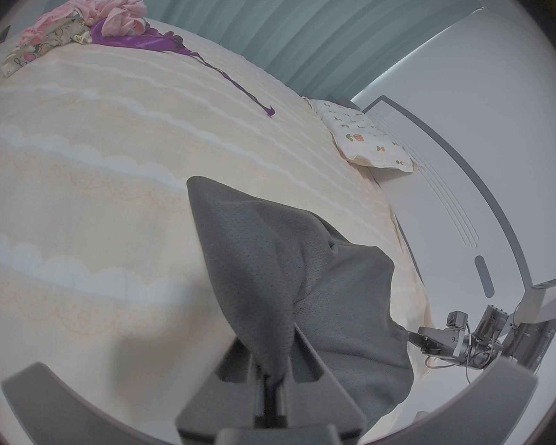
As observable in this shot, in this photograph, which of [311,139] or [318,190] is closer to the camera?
[318,190]

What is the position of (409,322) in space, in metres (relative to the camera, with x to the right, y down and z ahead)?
(0.327, 0.238, 0.303)

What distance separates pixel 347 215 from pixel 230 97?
0.298 metres

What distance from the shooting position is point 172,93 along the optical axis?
0.153 meters

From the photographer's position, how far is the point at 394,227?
0.632m

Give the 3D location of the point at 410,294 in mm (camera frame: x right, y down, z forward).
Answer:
(418, 217, 412)

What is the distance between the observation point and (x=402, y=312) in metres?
0.292

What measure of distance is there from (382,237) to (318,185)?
29.1 centimetres

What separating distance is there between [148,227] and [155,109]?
0.441 ft

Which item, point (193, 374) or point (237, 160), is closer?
point (193, 374)

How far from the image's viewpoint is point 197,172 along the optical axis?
12.5 cm

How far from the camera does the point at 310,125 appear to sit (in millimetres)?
529

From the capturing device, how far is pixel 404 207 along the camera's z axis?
0.664 metres

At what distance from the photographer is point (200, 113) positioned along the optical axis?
0.168m

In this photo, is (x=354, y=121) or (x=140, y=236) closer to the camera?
(x=140, y=236)

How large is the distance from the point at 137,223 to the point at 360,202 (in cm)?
46.0

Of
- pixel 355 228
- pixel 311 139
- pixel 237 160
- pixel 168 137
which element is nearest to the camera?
pixel 168 137

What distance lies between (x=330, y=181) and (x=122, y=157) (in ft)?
1.094

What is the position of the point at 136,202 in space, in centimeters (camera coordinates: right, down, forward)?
(-8.7, -1.3, 8.2)

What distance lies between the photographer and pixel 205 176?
5.08 inches

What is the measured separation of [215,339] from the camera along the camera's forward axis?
75mm

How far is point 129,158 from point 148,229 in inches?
2.34

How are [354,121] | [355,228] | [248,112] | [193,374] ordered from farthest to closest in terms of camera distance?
[354,121], [355,228], [248,112], [193,374]
